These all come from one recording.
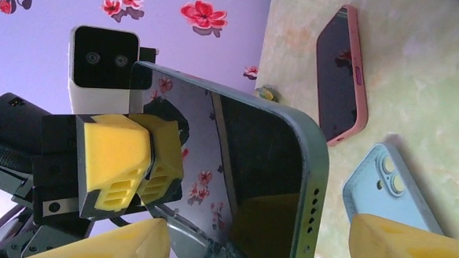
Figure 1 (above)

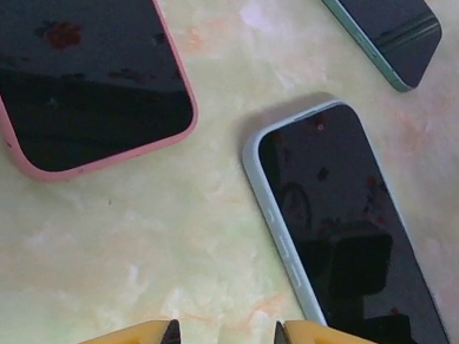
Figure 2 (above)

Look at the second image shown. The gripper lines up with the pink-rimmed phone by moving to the left.
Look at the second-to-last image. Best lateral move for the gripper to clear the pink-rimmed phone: left.
